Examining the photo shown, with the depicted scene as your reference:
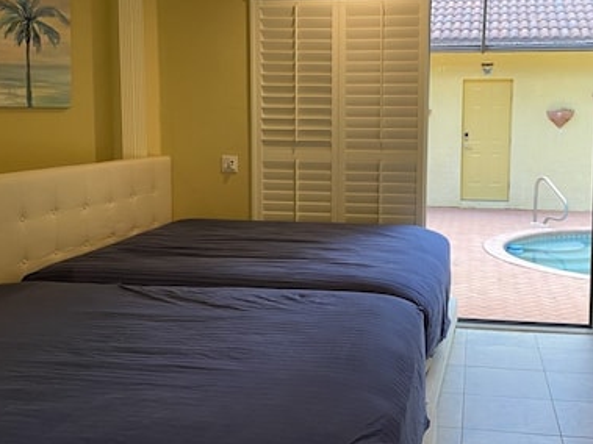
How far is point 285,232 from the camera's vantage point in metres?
4.22

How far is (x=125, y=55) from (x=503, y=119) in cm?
774

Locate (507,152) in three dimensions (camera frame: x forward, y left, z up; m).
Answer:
(10.95, -3.38, 1.12)

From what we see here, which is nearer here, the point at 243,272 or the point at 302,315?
the point at 302,315

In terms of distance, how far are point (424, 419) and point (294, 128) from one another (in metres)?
2.52

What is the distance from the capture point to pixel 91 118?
460cm

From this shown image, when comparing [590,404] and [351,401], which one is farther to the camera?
[590,404]

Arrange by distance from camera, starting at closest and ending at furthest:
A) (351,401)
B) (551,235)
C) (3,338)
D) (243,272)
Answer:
1. (351,401)
2. (3,338)
3. (243,272)
4. (551,235)

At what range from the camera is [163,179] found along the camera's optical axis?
15.8ft

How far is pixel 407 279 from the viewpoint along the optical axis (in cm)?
317

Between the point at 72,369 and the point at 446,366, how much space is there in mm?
2411

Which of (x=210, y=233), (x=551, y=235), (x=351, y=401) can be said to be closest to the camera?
(x=351, y=401)

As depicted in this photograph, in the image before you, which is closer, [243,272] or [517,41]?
[243,272]

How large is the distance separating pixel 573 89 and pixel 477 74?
59.1 inches

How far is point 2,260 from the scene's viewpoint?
3.32 m

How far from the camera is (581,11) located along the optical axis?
9587 mm

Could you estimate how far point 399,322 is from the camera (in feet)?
8.56

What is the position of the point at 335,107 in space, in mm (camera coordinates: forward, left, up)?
(4648, -264, 772)

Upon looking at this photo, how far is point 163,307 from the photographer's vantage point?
278cm

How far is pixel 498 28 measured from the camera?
9.48 m

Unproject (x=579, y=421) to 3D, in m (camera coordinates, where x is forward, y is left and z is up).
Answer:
(3.31, -1.36, -0.96)

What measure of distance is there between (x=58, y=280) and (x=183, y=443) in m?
1.95

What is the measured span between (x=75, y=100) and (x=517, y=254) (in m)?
5.67
